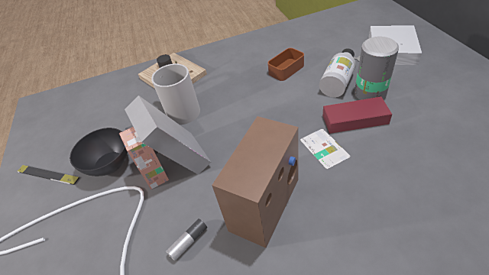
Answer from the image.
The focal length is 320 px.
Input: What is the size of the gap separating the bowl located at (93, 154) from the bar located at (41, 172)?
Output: 1.1 inches
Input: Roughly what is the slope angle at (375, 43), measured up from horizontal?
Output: 0 degrees
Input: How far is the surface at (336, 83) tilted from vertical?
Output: 1 degree
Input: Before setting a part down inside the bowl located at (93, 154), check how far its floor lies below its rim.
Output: 1.8 inches
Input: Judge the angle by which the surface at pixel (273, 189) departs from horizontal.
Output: 90 degrees
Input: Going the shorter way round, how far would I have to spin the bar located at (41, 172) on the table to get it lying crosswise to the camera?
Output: 17 degrees
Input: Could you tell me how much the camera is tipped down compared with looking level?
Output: 47 degrees
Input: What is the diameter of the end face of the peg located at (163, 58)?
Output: 1.4 inches
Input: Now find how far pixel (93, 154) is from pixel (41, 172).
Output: 4.5 inches
